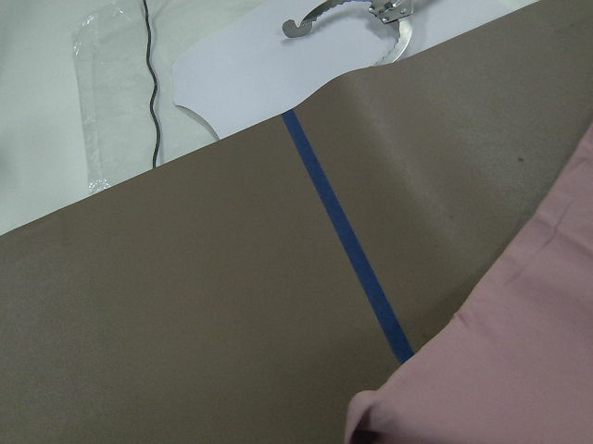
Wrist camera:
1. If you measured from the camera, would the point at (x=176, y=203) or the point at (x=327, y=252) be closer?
The point at (x=327, y=252).
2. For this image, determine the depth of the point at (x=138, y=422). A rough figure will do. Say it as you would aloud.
Twenty-five centimetres.
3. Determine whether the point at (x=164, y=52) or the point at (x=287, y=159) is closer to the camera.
The point at (x=287, y=159).
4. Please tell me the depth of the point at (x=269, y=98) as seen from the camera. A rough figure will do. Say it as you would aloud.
Forty-eight centimetres.
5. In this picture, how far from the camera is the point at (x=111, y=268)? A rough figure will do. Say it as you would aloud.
Thirty centimetres.
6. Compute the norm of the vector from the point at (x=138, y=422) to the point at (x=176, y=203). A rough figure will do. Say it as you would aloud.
Fifteen centimetres.
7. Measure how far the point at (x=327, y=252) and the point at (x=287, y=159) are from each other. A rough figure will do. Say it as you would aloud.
Eight centimetres.
